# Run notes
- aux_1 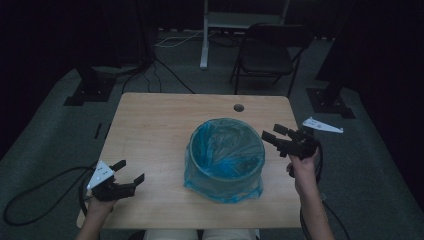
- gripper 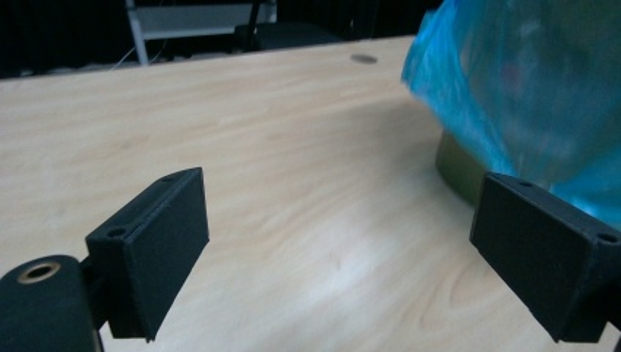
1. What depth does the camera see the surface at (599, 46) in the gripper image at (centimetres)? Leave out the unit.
16.3
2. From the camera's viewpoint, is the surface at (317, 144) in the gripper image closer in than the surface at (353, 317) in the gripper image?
nope
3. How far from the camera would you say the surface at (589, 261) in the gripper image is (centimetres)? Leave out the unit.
6.1
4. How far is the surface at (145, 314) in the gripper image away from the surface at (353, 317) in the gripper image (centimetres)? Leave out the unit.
14.9
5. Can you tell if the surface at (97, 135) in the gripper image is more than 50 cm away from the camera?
nope
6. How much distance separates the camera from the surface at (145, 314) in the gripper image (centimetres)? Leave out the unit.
6.5
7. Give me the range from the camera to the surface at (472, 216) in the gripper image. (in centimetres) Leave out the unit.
27.0
